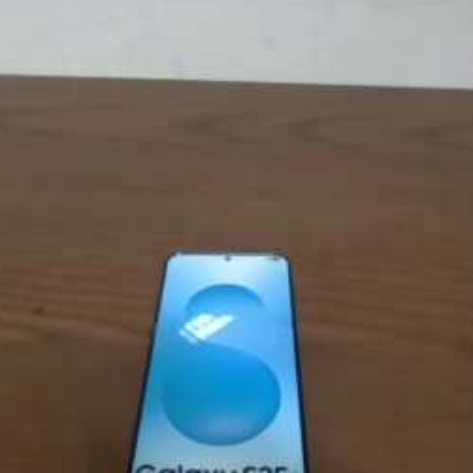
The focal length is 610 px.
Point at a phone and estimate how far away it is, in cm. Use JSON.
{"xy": [217, 464], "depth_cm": 25.4}
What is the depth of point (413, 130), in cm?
53.2
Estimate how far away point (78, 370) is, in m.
0.305
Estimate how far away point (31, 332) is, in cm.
32.5
